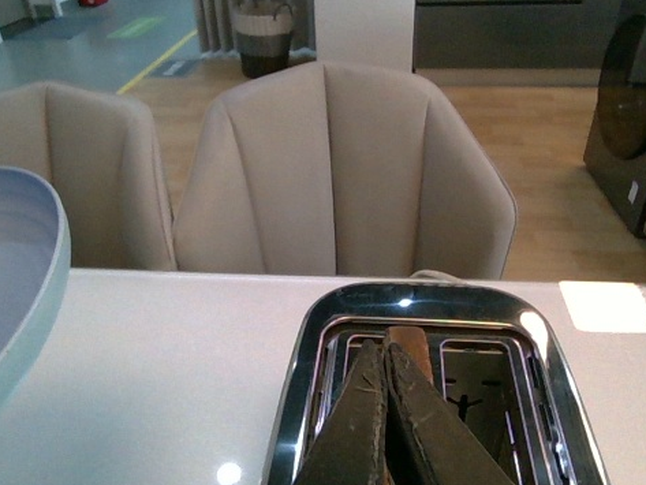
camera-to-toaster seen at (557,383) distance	28.0cm.
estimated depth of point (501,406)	31.4cm.
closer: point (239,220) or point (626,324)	Point (626,324).
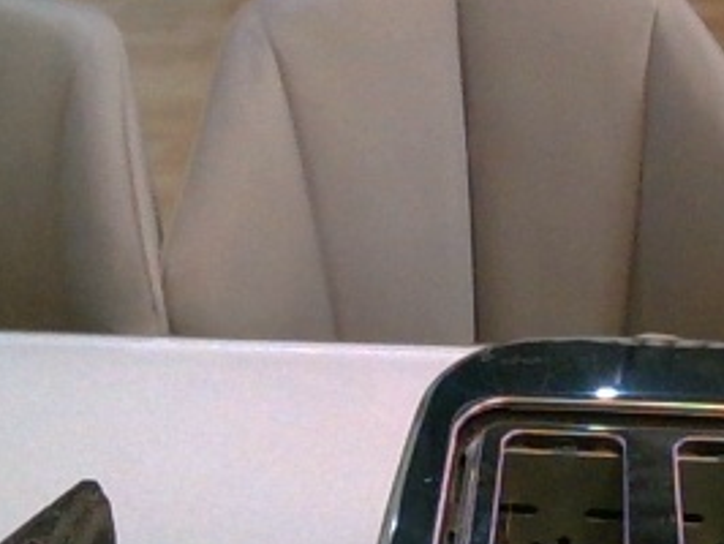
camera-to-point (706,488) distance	33.3cm.
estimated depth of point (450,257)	89.5cm.
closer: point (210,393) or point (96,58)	Point (210,393).
